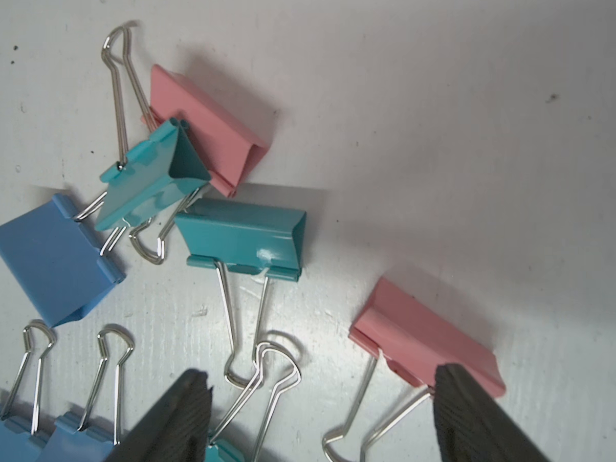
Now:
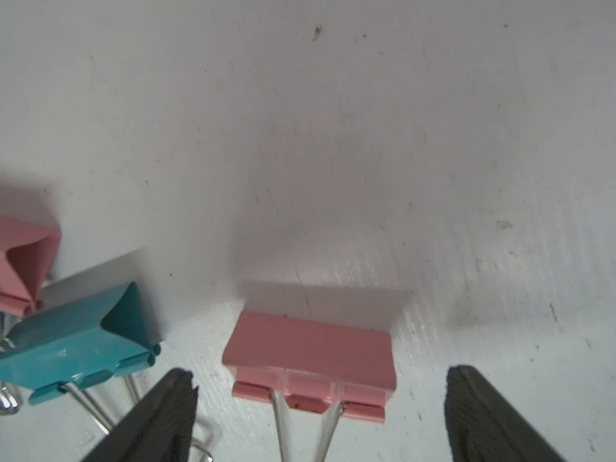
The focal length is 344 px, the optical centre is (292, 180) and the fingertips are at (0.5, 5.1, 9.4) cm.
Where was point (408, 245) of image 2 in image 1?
[544, 293]
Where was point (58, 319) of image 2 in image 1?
[242, 211]
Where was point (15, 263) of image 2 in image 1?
[248, 156]
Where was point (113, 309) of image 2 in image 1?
[296, 225]
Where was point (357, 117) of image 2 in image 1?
[553, 176]
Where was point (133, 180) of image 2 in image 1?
[348, 138]
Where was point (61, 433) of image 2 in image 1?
[182, 298]
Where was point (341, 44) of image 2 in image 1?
[567, 115]
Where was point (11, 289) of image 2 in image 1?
[226, 172]
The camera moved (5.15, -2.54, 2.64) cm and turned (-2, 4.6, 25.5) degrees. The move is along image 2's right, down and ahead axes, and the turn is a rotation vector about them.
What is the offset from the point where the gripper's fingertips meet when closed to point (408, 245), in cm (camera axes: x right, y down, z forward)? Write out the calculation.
In image 1: (544, 293)
Lens distortion: small
Corrected for the turn = (544, 293) rotated by (2, -4.6, -25.5) degrees = (523, 168)
Disparity in x = 523 - 408 = 115 px
Pixels from centre = 523 - 292 = 231 px
Depth = (focal length * move right - pixels from centre * move ahead) / disparity = (344 * 5.15 - 231 * 2.64) / 115 = (1771.6 - 609.84) / 115 = 1161.76 / 115 = 10.1 cm
Right of the camera = (x - centre x) * depth / focal length = (408 - 292) * 10.1 / 344 = 3.4 cm
Down from the camera = (y - centre y) * depth / focal length = (245 - 180) * 10.1 / 344 = 1.9 cm
From the fingertips = (right, down, depth) - fingertips = (3.4, 1.9, 10.1) - (0.5, 5.1, 9.4) = (2.9, -3.2, 0.7) cm
Between the fingers? no
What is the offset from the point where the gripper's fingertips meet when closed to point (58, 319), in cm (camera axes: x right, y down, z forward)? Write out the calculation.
In image 1: (242, 211)
Lens distortion: small
Corrected for the turn = (242, 211) rotated by (2, -4.6, -25.5) degrees = (230, 224)
Disparity in x = 230 - 58 = 172 px
Pixels from centre = 230 - 292 = -62 px
Depth = (focal length * move right - pixels from centre * move ahead) / disparity = (344 * 5.15 - (-62) * 2.64) / 172 = (1771.6 - (-163.68)) / 172 = 1935.28 / 172 = 11.3 cm
Right of the camera ≈ -7.8 cm
Down from the camera ≈ 4.3 cm
From the fingertips = (right, down, depth) - fingertips = (-7.8, 4.3, 11.3) - (0.5, 5.1, 9.4) = (-8.3, -0.8, 1.9) cm
Between the fingers? no
